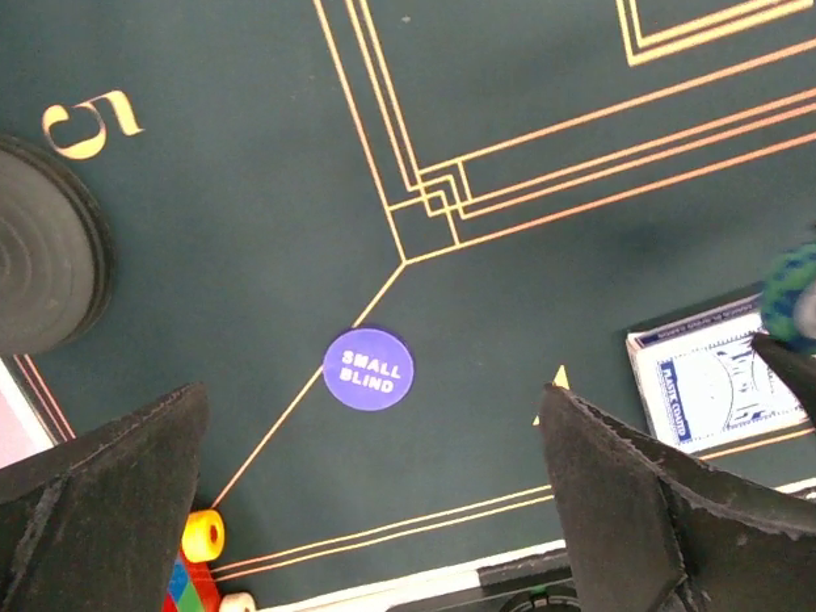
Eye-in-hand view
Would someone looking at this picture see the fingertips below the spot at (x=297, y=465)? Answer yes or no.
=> No.
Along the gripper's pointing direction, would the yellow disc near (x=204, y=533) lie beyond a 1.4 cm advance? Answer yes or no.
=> yes
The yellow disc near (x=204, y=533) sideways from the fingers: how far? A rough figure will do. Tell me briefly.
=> 10 cm to the left, roughly.
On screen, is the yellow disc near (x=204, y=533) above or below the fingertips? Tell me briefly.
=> In the picture, the yellow disc near (x=204, y=533) is below the fingertips.
